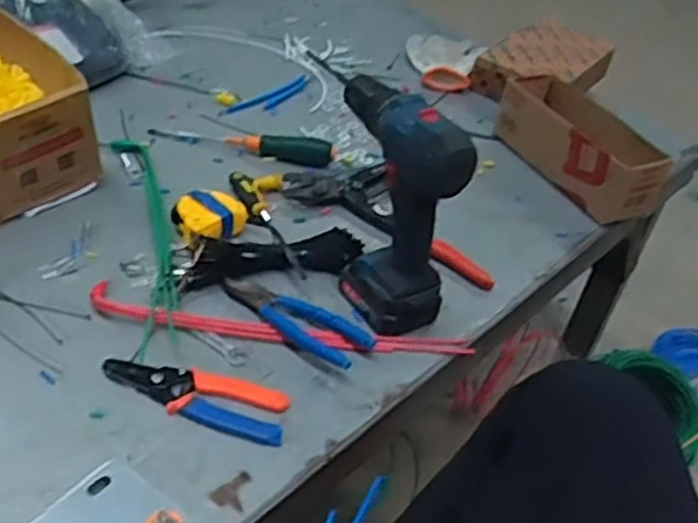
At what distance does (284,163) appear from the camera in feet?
3.228

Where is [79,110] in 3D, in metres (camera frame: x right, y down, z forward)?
(-0.287, -0.161, 0.833)

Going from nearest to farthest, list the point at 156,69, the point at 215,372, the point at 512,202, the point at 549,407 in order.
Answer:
the point at 549,407, the point at 215,372, the point at 512,202, the point at 156,69

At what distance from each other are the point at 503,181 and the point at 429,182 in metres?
0.390

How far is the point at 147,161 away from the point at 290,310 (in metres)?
0.314

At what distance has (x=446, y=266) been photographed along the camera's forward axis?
84.4 cm

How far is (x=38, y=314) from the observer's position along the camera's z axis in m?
0.725

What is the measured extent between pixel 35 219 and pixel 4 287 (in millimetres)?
110

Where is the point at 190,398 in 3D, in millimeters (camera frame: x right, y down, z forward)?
(-135, 116, 664)

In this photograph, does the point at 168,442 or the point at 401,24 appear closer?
the point at 168,442

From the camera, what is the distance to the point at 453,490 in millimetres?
636

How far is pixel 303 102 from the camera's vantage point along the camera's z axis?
1.111 m

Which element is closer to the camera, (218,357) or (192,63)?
(218,357)

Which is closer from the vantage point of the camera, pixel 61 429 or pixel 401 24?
pixel 61 429

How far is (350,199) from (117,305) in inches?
12.38

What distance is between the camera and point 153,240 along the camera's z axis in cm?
81.7

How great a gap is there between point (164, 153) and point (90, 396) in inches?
16.00

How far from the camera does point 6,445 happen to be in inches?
24.16

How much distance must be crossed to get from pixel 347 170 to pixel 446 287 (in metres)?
0.245

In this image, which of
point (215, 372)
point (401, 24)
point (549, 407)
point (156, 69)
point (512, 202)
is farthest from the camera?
point (401, 24)

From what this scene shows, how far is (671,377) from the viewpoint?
1.306m

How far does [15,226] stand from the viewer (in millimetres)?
823

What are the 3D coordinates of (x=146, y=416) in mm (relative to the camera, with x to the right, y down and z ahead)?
(-167, 128, 644)
